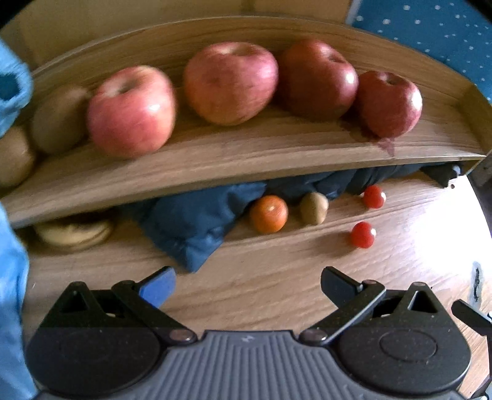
Is the orange fruit at pixel x=269, y=213 too wide to be grasped by fingers that can open only to 0.014 metres? Yes or no?
yes

How should the orange fruit at pixel x=269, y=213 be displaced, using the camera's left/right, up/down and forward/back directions, so that it sits where the small brown fruit at pixel x=313, y=203 is? Report lengths in meters. Positive means right and down and forward.
0.040, -0.008, 0.007

